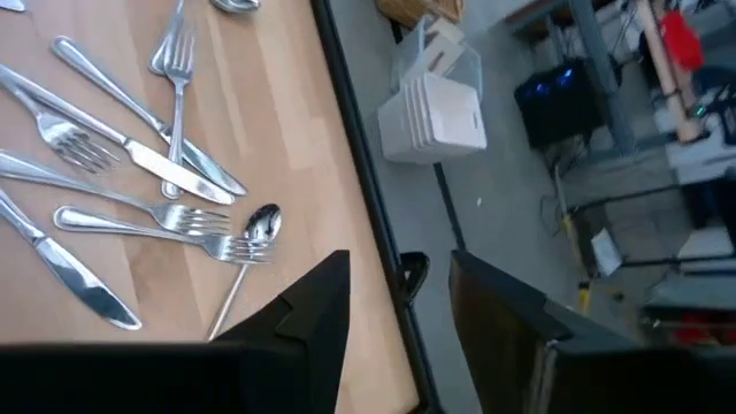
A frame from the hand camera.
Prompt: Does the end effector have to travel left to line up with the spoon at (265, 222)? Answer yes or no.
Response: Yes

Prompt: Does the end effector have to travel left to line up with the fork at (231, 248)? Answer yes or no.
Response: Yes

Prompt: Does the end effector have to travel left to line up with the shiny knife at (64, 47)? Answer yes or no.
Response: Yes

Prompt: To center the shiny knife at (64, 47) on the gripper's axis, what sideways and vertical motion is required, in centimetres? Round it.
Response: Left 29 centimetres / up 7 centimetres

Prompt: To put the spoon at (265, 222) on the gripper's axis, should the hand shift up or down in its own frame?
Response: Down

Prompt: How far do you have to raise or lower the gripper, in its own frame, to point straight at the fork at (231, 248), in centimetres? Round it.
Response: Down 13 centimetres

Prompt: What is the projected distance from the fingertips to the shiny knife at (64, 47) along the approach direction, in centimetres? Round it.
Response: Approx. 27 centimetres

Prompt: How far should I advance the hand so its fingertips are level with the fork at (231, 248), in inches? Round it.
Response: Approx. 10 inches

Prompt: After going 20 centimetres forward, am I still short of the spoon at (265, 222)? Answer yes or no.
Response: Yes

